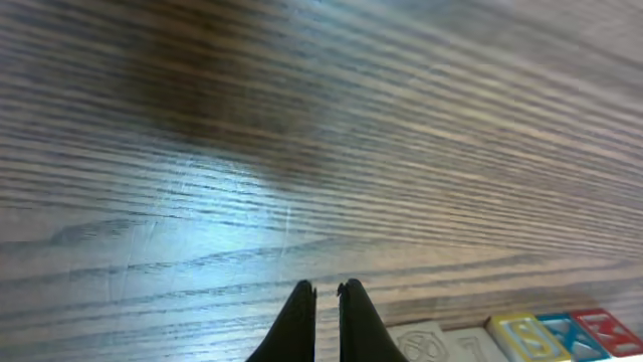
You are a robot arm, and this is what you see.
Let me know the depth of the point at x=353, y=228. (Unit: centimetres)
approximately 12.8 centimetres
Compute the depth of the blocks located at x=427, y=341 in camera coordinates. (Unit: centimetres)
approximately 16.1 centimetres
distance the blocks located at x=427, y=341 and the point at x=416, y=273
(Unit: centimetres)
approximately 4.0 centimetres
